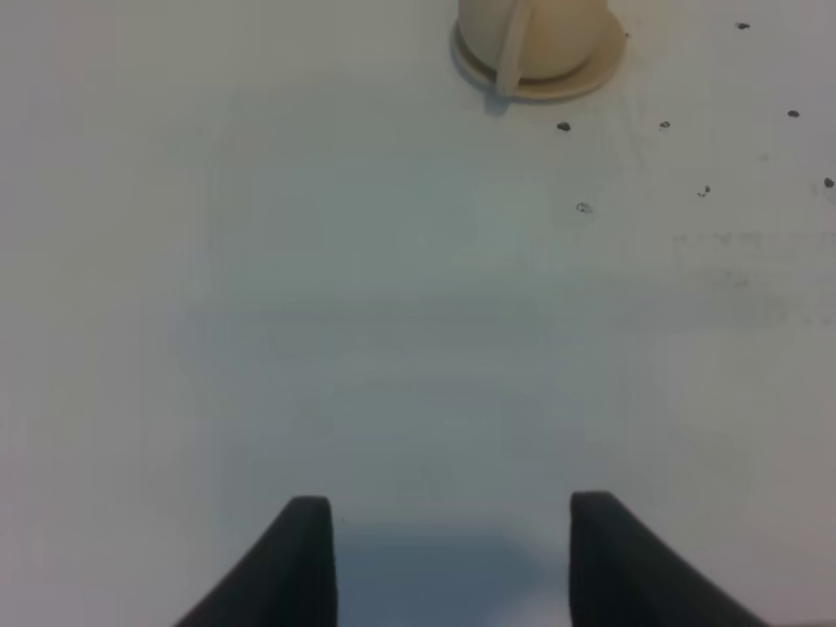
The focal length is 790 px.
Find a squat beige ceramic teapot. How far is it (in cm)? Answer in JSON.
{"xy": [541, 48], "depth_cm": 45.9}
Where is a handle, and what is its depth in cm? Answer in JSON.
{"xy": [510, 75], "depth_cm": 45.0}
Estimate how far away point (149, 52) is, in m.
0.48
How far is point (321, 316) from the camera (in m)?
0.38
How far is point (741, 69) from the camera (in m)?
0.49
